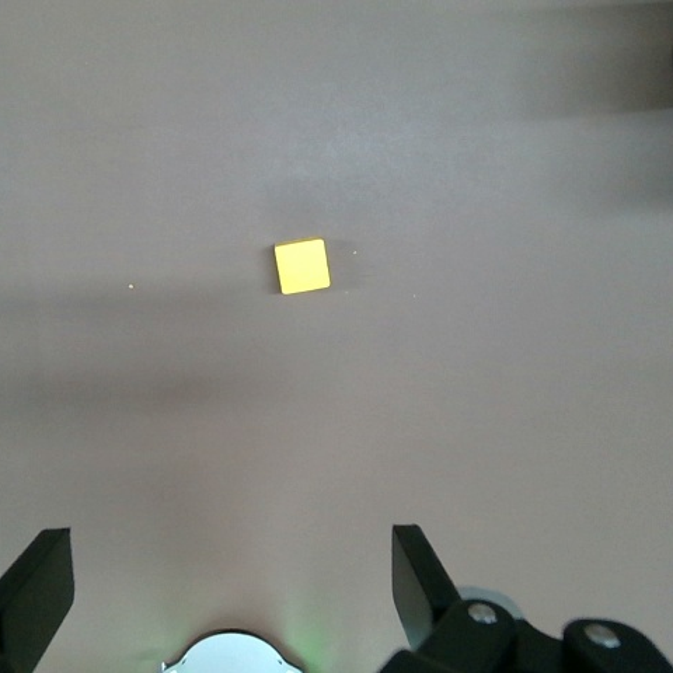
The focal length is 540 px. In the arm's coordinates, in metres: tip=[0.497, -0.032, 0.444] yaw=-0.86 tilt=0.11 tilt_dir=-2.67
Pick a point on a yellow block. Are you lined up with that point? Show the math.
Yellow block: at (303, 272)
Spot straight below the gripper: (264, 304)
Offset right in the picture: about 0.041 m
Offset up in the picture: about 0.039 m
Picture right, in the arm's axes = (cos(yaw), sin(yaw)) = (cos(-0.86), sin(-0.86)) = (0.652, -0.758)
Picture up, in the arm's axes = (-sin(yaw), cos(yaw)) = (0.758, 0.652)
Move = offset right * picture right + offset up * picture up = 0.041 * (0.652, -0.758) + 0.039 * (0.758, 0.652) = (0.056, -0.006) m
Target = tip + move = (0.497, -0.032) + (0.056, -0.006) = (0.553, -0.038) m
Length of the move = sqrt(0.056^2 + (-0.006)^2) = 0.056 m
Lined up (within 0.02 m)? 0.056 >= 0.02, so no
